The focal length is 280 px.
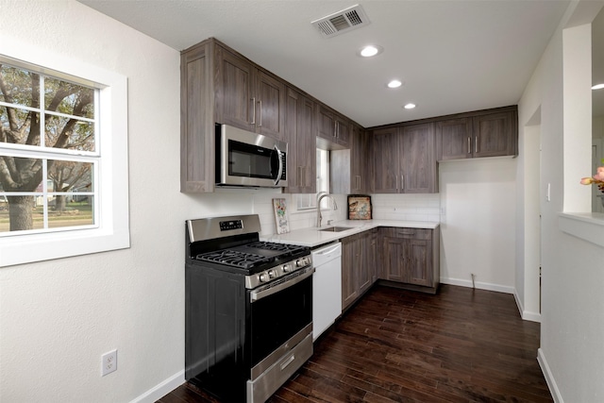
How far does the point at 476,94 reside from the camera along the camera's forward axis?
3035 millimetres

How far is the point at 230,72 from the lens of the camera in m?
2.05

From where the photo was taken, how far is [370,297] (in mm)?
3713

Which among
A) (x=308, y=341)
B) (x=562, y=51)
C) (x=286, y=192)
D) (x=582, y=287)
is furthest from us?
(x=286, y=192)

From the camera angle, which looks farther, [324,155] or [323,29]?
[324,155]

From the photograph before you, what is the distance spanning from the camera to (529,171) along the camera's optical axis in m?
3.00

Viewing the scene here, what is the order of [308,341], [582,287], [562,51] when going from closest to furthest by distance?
[582,287], [562,51], [308,341]

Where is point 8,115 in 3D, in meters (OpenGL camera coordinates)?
(-1.46, 0.43, -1.41)

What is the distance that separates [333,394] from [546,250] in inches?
72.8

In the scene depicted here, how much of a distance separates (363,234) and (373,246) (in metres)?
0.40

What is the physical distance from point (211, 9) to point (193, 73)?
0.51 m

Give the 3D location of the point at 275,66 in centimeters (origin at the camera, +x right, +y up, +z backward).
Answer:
(-22, 112, -235)

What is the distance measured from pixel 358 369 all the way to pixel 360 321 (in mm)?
849

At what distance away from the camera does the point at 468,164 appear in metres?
4.07

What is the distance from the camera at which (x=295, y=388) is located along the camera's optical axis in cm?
199

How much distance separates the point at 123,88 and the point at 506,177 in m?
4.43

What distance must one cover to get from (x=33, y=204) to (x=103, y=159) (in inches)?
16.4

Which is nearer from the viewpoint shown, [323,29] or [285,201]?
[323,29]

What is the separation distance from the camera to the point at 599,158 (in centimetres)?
396

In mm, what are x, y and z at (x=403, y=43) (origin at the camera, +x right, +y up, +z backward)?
(712, 1107, -1987)

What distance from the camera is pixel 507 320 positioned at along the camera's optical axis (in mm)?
3006

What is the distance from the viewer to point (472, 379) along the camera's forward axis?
205 centimetres

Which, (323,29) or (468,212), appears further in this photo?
(468,212)
